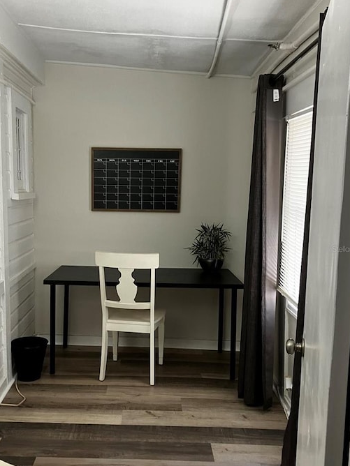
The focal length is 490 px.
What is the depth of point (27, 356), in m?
3.533
